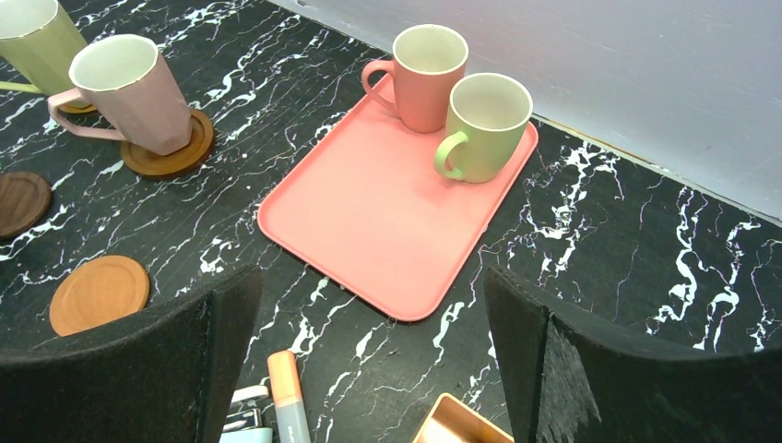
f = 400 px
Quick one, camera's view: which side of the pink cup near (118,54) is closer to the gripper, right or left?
Right.
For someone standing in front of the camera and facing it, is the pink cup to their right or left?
Right.
